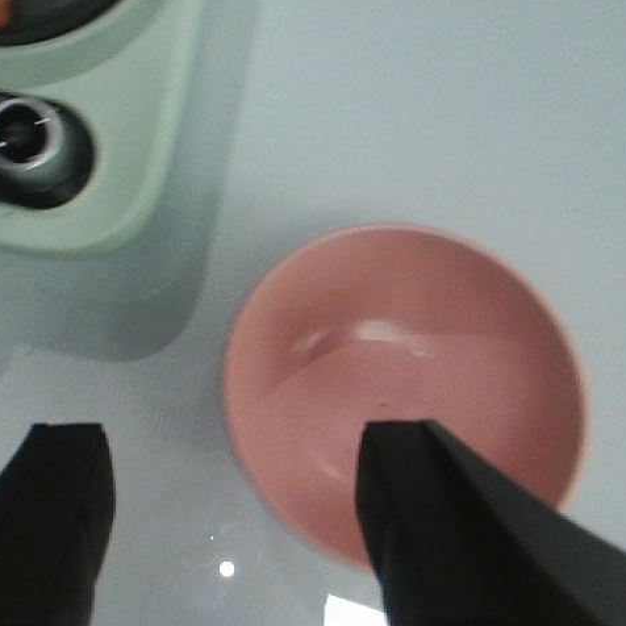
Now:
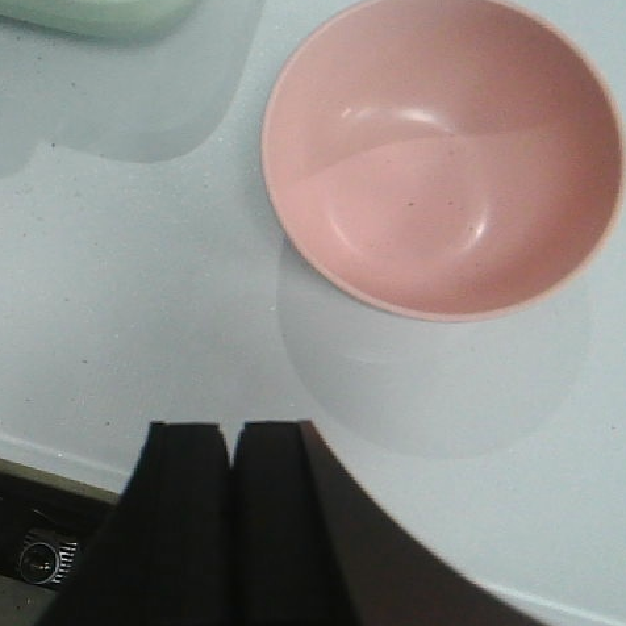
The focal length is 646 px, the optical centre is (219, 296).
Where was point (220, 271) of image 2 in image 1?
[197, 472]
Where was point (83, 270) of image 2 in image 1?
hidden
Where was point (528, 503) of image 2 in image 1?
out of view
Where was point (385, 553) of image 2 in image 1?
on the gripper
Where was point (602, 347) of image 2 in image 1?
hidden
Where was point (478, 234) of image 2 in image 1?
hidden
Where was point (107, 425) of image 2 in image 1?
out of view
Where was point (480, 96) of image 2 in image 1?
[440, 299]
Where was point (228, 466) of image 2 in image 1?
on the gripper
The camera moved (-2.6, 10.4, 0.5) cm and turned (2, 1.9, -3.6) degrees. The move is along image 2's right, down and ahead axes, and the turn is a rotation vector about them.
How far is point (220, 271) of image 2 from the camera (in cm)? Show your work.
Same point in image 1: (197, 472)
Lens distortion: small
Without the rotation = (197, 472) rotated by (-2, -1.9, 3.6) degrees = (163, 494)
Shift in y = 494 - 271 = 223 px
Pixels from centre = 494 - 296 = 198 px
Depth = (focal length · move down - pixels from centre · move ahead) / shift = (646 · 10.4 - 198 · 0.5) / 223 = (6718.4 - 99) / 223 = 6619.4 / 223 = 29.7 cm
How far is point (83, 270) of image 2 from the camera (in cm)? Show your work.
Same point in image 1: hidden, so can't triangulate
Depth by eye ≈ 29.8 cm
